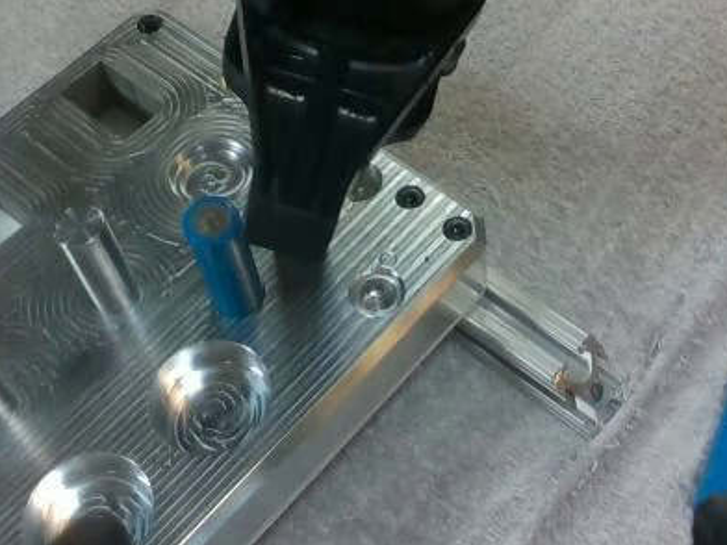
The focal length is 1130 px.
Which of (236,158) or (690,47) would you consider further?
(690,47)

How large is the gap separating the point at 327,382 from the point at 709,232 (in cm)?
17.9

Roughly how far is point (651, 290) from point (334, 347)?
140mm

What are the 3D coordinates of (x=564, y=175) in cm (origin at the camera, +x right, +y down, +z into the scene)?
(8.5, -4.1, 47.5)

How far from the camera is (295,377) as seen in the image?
37.2 centimetres

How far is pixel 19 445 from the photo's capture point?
0.368 metres

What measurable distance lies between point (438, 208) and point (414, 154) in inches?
3.55

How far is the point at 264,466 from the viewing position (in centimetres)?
36.0

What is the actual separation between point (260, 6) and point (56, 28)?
0.320 metres

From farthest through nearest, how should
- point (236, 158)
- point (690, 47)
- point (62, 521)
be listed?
point (690, 47) → point (236, 158) → point (62, 521)

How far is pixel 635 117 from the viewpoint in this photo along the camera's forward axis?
487mm

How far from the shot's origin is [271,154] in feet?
0.821

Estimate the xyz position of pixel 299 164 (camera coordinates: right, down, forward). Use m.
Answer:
(-0.014, -0.024, 0.251)

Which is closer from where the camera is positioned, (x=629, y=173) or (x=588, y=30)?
(x=629, y=173)

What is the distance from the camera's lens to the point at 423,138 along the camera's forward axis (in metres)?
0.492

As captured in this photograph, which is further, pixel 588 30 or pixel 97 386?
pixel 588 30

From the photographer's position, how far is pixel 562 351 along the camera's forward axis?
1.344ft

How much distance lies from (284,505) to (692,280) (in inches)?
7.15

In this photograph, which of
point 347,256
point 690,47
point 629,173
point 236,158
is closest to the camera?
point 347,256

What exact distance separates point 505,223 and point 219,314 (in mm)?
138

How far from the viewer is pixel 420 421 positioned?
42.2 centimetres

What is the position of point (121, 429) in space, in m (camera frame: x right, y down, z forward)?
(-0.078, 0.051, 0.368)

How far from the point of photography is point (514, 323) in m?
0.418
